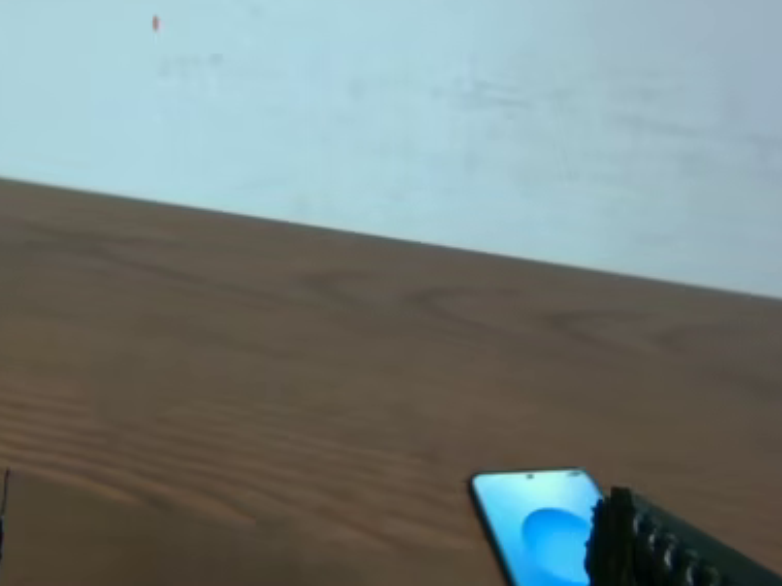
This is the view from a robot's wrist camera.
how much further does the gripper need to advance to be level with the phone
Measure in m.

0.213

Would the gripper have to move left or right to meet the phone?

right

